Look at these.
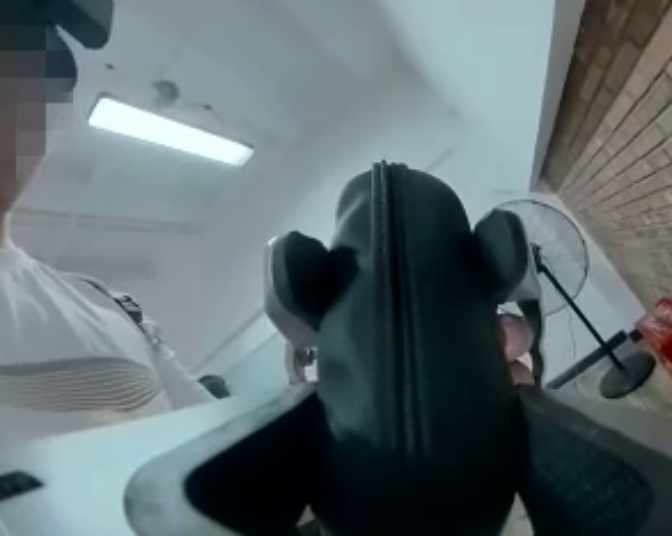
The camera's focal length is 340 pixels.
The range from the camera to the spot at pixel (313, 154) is 3.22 m.
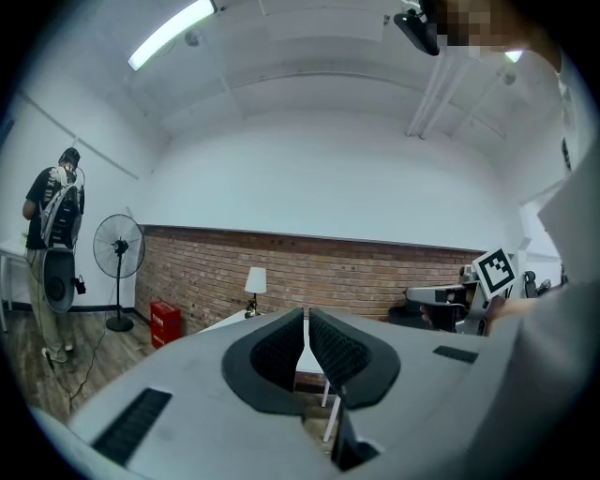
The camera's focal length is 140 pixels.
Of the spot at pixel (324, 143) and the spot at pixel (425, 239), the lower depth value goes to the spot at pixel (425, 239).
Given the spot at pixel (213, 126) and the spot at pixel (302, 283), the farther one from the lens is the spot at pixel (213, 126).
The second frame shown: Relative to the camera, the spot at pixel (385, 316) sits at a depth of 1.02 m.
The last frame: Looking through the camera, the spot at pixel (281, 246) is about 1.24 m away.
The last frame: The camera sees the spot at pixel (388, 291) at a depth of 1.06 m.
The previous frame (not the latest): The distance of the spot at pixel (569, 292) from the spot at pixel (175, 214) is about 3.69 m.
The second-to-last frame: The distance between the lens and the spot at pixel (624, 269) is 1.65 m.
